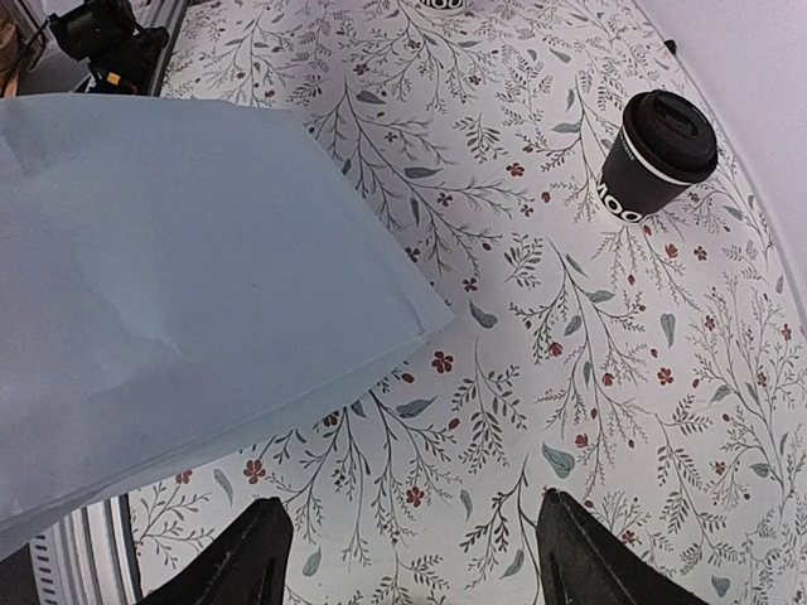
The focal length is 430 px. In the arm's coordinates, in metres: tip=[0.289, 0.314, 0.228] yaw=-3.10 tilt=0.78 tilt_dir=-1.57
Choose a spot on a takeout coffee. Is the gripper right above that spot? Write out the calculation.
Takeout coffee: at (656, 154)
Where the gripper would land: (399, 469)
Error right in the picture ≈ 0.193 m
Error up in the picture ≈ 0.205 m
Picture right, in the arm's axes = (cos(yaw), sin(yaw)) = (cos(-3.10), sin(-3.10)) = (-0.999, -0.042)
Picture up, in the arm's axes = (-sin(yaw), cos(yaw)) = (0.042, -0.999)
Move = error right × picture right + error up × picture up = 0.193 × (-0.999, -0.042) + 0.205 × (0.042, -0.999) = (-0.184, -0.213) m
Target = tip + move = (0.289, 0.314) + (-0.184, -0.213) = (0.105, 0.101) m
Length of the move = √((-0.184)² + (-0.213)²) = 0.281 m
Lined up (within 0.02 m)? 0.281 ≥ 0.02, so no
